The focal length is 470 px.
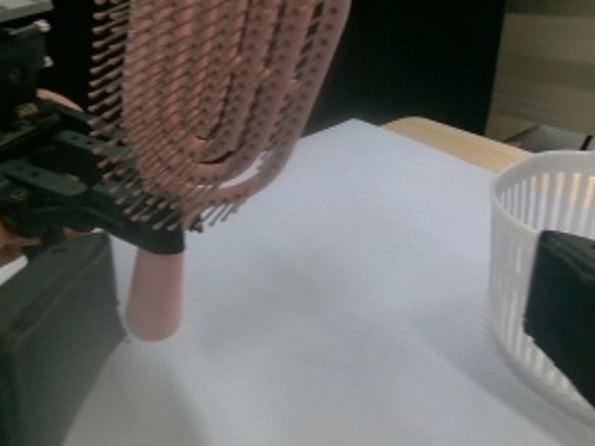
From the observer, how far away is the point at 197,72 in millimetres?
139

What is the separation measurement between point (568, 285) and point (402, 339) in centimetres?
22.2

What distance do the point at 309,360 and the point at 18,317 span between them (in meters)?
0.246

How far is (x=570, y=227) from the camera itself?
288 mm

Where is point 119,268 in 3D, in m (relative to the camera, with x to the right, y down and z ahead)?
(-0.156, 0.040, 0.403)

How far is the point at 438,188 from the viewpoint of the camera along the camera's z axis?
1.462 ft

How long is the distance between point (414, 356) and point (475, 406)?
4.4 centimetres

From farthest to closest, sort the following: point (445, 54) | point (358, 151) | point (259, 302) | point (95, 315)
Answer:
1. point (445, 54)
2. point (358, 151)
3. point (259, 302)
4. point (95, 315)

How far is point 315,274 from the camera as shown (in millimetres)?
363

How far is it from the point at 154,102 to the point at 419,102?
1.436 meters

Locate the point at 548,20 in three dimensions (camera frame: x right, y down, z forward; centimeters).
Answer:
(75.7, -61.2, 143.1)

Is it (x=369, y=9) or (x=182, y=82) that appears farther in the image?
(x=369, y=9)

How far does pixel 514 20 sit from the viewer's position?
1515mm

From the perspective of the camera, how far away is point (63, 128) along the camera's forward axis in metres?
0.227

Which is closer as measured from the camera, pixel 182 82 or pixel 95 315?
pixel 95 315

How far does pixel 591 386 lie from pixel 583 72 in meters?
1.625

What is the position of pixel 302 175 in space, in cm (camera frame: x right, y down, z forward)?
(0.5, -5.2, 51.1)

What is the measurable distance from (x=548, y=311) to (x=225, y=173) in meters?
0.106

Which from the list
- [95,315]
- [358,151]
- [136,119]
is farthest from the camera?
[358,151]

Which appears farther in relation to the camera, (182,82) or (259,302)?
(259,302)

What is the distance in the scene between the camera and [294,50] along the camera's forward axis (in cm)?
13.1

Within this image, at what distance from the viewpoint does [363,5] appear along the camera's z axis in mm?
1490

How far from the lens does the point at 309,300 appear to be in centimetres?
33.8
